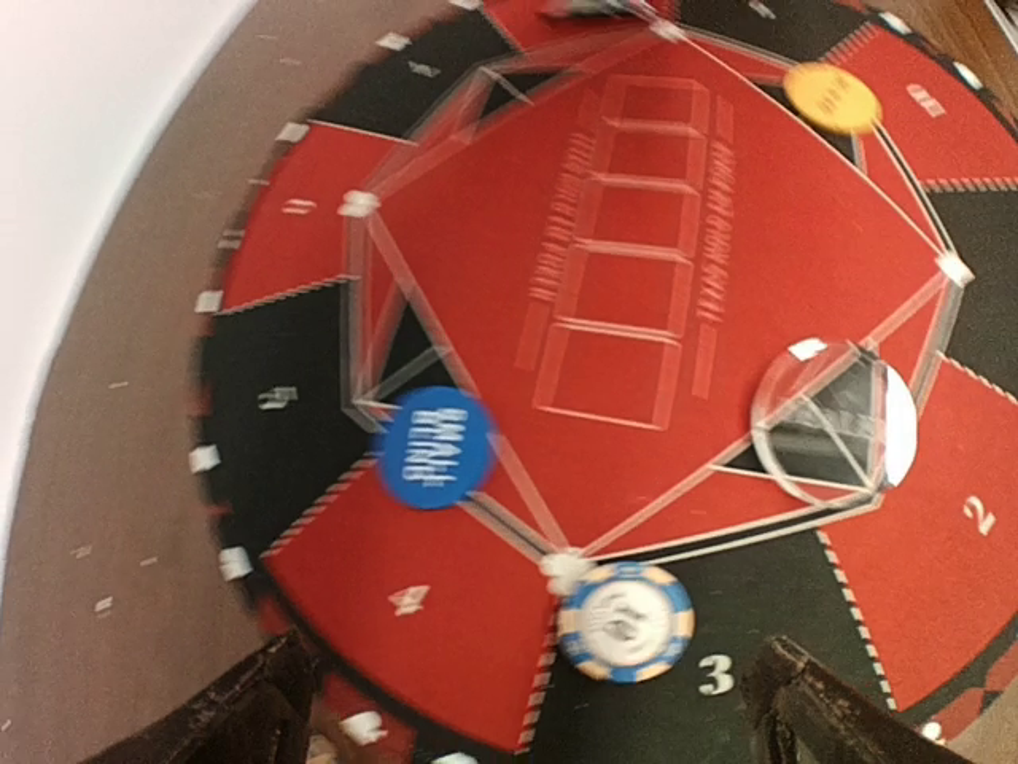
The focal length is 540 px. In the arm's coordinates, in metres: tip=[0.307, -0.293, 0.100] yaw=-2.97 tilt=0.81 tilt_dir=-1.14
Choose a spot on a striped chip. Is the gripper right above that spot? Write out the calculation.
Striped chip: pixel (627, 623)
Where the gripper would land: (587, 639)
Error right in the picture ≈ 0.013 m
Error up in the picture ≈ 0.005 m
Picture right, in the arm's axes = (cos(yaw), sin(yaw)) = (cos(-2.97), sin(-2.97)) = (-0.985, -0.171)
Picture up, in the arm's axes = (-sin(yaw), cos(yaw)) = (0.171, -0.985)
Move = error right * picture right + error up * picture up = 0.013 * (-0.985, -0.171) + 0.005 * (0.171, -0.985) = (-0.012, -0.007) m
Goal = tip + move = (0.307, -0.293) + (-0.012, -0.007) = (0.295, -0.300) m
Length of the move = sqrt((-0.012)^2 + (-0.007)^2) = 0.014 m
Lined up (within 0.02 m)? 0.014 < 0.02, so yes
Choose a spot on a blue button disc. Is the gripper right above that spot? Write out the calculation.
Blue button disc: pixel (438, 448)
Where the gripper would land: (587, 639)
Error right in the picture ≈ -0.058 m
Error up in the picture ≈ 0.069 m
Picture right, in the arm's axes = (cos(yaw), sin(yaw)) = (cos(-2.97), sin(-2.97)) = (-0.985, -0.171)
Picture up, in the arm's axes = (-sin(yaw), cos(yaw)) = (0.171, -0.985)
Move = error right * picture right + error up * picture up = -0.058 * (-0.985, -0.171) + 0.069 * (0.171, -0.985) = (0.069, -0.058) m
Goal = tip + move = (0.307, -0.293) + (0.069, -0.058) = (0.376, -0.351) m
Length of the move = sqrt(0.069^2 + (-0.058)^2) = 0.090 m
Lined up (within 0.02 m)? 0.090 >= 0.02, so no
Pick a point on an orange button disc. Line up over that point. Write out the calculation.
Orange button disc: pixel (831, 96)
Where the gripper would land: (587, 639)
Error right in the picture ≈ 0.135 m
Error up in the picture ≈ 0.234 m
Picture right, in the arm's axes = (cos(yaw), sin(yaw)) = (cos(-2.97), sin(-2.97)) = (-0.985, -0.171)
Picture up, in the arm's axes = (-sin(yaw), cos(yaw)) = (0.171, -0.985)
Move = error right * picture right + error up * picture up = 0.135 * (-0.985, -0.171) + 0.234 * (0.171, -0.985) = (-0.093, -0.254) m
Goal = tip + move = (0.307, -0.293) + (-0.093, -0.254) = (0.214, -0.547) m
Length of the move = sqrt((-0.093)^2 + (-0.254)^2) = 0.270 m
Lined up before moving (within 0.02 m)? 0.270 >= 0.02, so no
